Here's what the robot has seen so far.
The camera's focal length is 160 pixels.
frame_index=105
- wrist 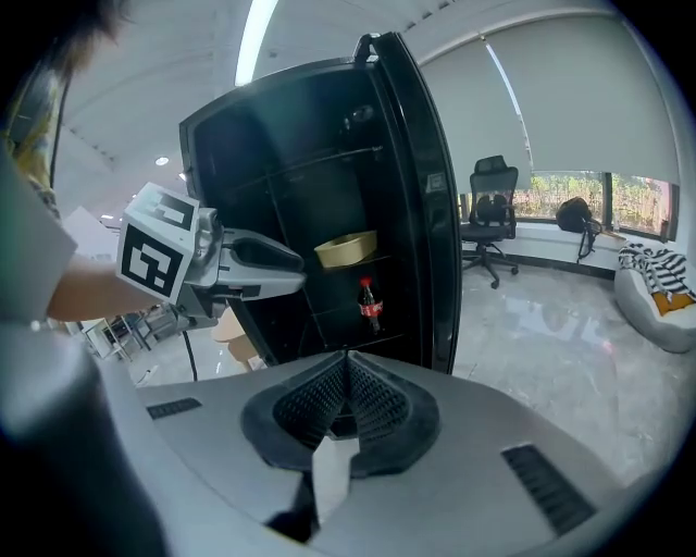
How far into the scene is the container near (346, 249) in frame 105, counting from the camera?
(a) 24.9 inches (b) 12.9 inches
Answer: b
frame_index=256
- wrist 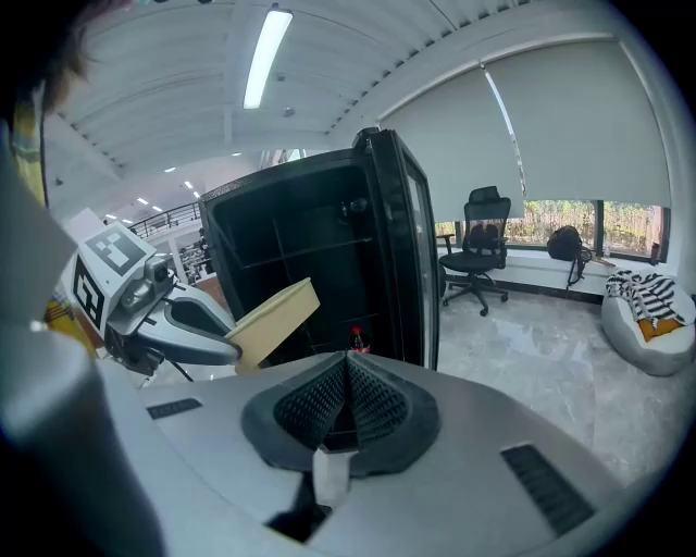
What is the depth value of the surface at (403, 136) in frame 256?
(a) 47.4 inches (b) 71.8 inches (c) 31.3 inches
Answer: b
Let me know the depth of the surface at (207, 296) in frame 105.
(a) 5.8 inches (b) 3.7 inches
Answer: a
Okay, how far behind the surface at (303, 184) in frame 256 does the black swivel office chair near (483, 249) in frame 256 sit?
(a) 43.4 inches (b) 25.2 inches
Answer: a
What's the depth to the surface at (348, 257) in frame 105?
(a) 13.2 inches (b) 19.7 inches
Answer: a
